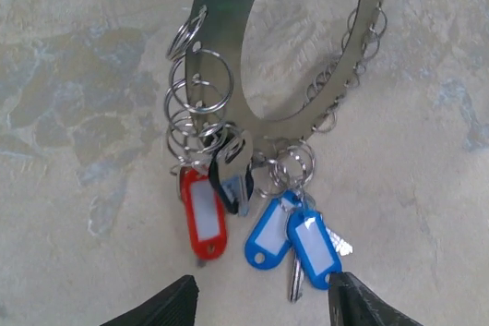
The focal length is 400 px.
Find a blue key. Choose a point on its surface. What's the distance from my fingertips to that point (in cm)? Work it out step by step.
Where the fingertips would meet: at (267, 279), depth ≈ 14.8 cm
Blue key: at (306, 229), depth ≈ 22.1 cm
Ahead = object depth - fingertip depth = 22.1 - 14.8 = 7.3 cm
Right of the fingertips ≈ 1.8 cm
Down from the fingertips ≈ -1.6 cm
Distance = sqrt(ahead^2 + right^2 + down^2) = sqrt(7.3^2 + 1.8^2 + (-1.6)^2) = 7.7 cm
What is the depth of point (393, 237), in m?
0.246
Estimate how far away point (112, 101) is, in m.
0.209
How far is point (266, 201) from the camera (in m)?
0.226
